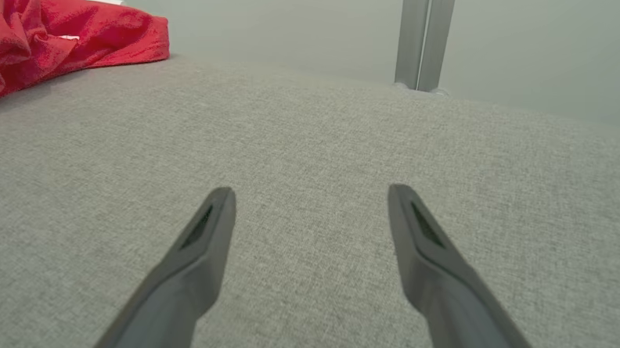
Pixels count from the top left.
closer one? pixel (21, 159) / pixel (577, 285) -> pixel (577, 285)
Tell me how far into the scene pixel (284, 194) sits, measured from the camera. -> 20.3 centimetres
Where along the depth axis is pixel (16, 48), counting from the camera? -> 29.9 centimetres
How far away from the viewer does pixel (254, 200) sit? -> 20.0 centimetres
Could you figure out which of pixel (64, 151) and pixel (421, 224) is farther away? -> pixel (64, 151)
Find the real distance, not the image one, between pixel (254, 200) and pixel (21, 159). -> 16.3 centimetres
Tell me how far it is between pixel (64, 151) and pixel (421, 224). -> 24.1 centimetres
